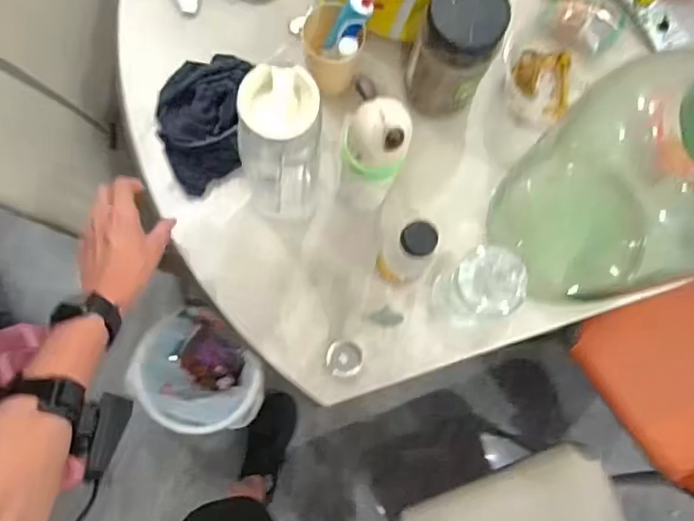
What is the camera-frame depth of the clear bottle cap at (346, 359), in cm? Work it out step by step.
Edges: (344, 339), (344, 379)
Actual span across the view ≈ 5.1 cm
Span in pixels = 379 - 339 = 40 px
Focal length ≈ 550 px
Distance = focal length × actual span / span in pixels = 550 × 5.1 / 40 = 70.1 cm
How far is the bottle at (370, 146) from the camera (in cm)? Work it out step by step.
Edges: (387, 96), (358, 210)
Actual span across the view ≈ 13.6 cm
Span in pixels = √((387 - 358)² + (210 - 96)²) = 118 px
Distance = focal length × actual span / span in pixels = 550 × 13.6 / 118 = 63.4 cm
